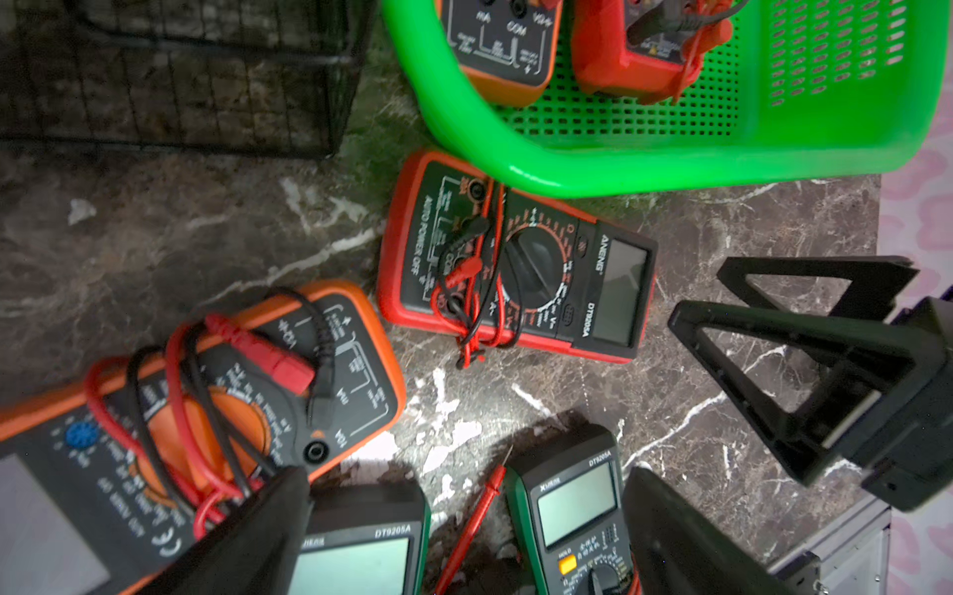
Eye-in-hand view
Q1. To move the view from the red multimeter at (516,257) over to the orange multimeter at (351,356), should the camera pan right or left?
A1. Left

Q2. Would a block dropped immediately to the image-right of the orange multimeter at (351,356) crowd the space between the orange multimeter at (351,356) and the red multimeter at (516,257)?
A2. Yes

